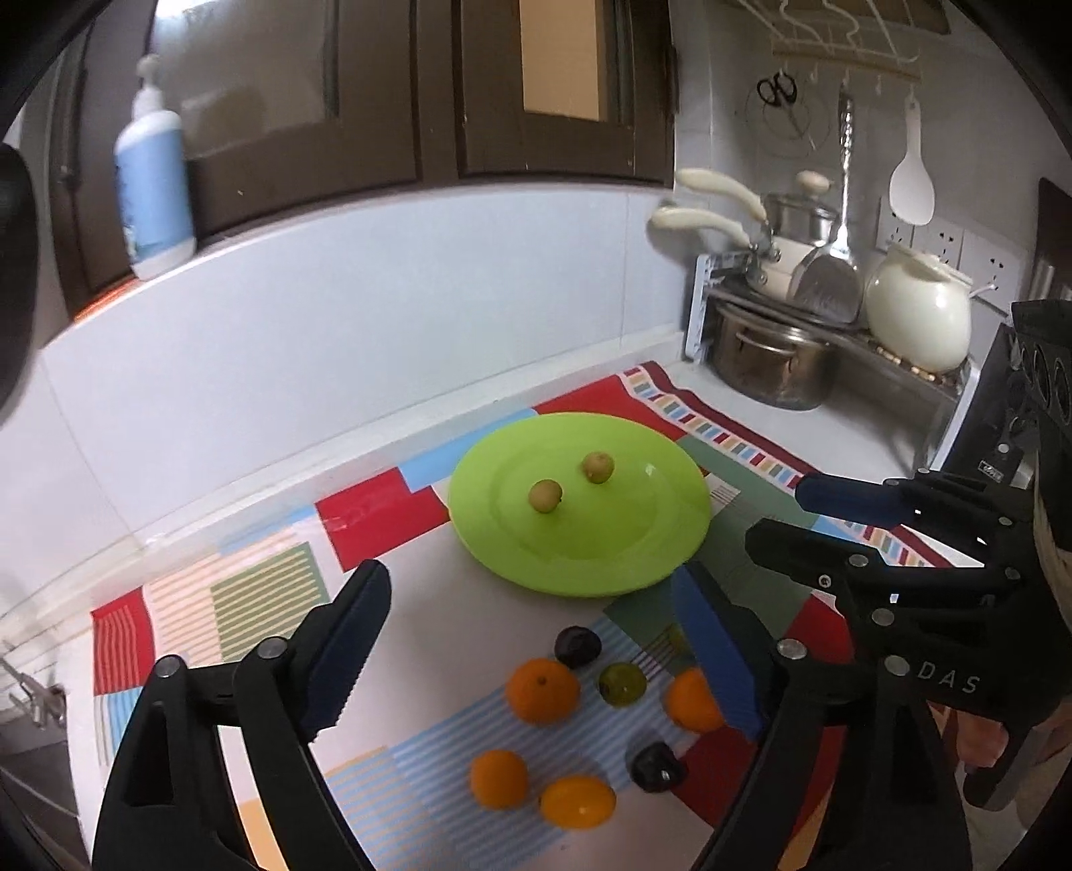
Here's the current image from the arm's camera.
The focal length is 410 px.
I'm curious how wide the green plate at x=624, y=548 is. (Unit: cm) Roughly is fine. roughly 22 centimeters
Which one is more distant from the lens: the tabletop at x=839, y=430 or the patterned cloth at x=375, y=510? the tabletop
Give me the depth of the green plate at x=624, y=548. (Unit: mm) roughly 303 millimeters
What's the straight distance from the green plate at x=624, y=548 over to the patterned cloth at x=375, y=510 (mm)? roughly 210 millimeters
